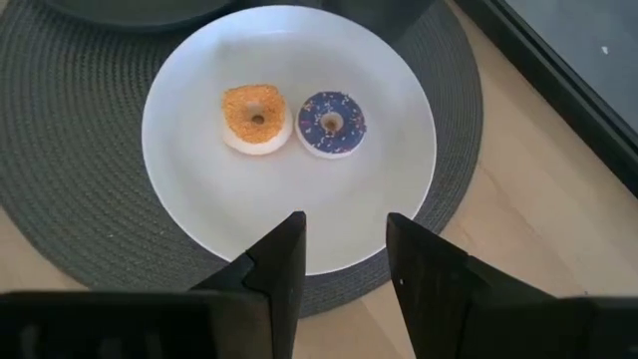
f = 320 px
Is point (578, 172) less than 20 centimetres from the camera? no
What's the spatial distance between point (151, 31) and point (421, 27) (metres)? 0.223 metres
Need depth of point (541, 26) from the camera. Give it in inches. 11.9 inches
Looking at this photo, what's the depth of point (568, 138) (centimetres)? 28.0 centimetres
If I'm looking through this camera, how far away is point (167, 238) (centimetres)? 20.6 centimetres
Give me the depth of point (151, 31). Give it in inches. 8.9 inches
